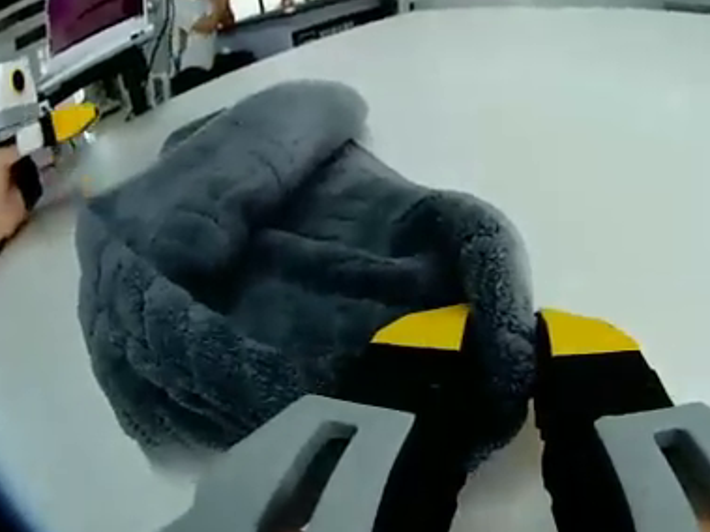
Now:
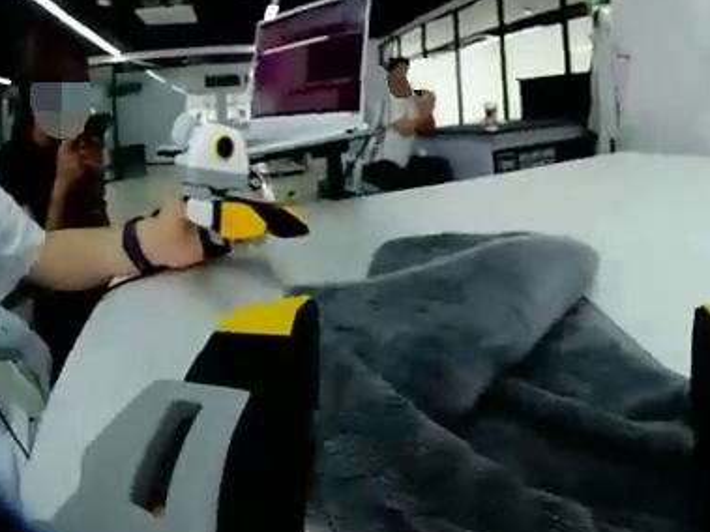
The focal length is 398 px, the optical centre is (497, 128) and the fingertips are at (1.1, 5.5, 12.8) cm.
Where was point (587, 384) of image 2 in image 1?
[347, 225]
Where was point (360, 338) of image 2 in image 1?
[133, 224]
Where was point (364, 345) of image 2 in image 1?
[134, 230]
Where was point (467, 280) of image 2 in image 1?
[222, 140]
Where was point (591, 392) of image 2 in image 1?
[350, 233]
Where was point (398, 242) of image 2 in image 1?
[181, 130]
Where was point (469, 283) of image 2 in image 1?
[223, 143]
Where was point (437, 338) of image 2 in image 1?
[190, 201]
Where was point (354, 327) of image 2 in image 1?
[130, 217]
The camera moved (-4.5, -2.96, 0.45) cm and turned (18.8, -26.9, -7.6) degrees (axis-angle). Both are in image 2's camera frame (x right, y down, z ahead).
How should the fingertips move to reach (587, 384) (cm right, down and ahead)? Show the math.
Match in image 1: (347, 225)
Lens distortion: too large to triangulate
Depth by eye ~ 16.3 cm
Right of the camera ~ 4.5 cm
Down from the camera ~ 12.7 cm
Offset = (right, down, depth) - fingertips = (4.5, 12.7, 16.3) - (1.1, 5.5, 12.8) = (3.4, 7.2, 3.5) cm
Is that point where the fingertips would close? no
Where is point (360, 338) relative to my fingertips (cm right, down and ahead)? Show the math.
Match in image 1: (133, 224)
Lens distortion: too large to triangulate
Depth by eye ~ 16.6 cm
Right of the camera ~ -6.7 cm
Down from the camera ~ 10.3 cm
Offset = (right, down, depth) - fingertips = (-6.7, 10.3, 16.6) - (1.1, 5.5, 12.8) = (-7.8, 4.8, 3.8) cm
Is that point where the fingertips would close? no
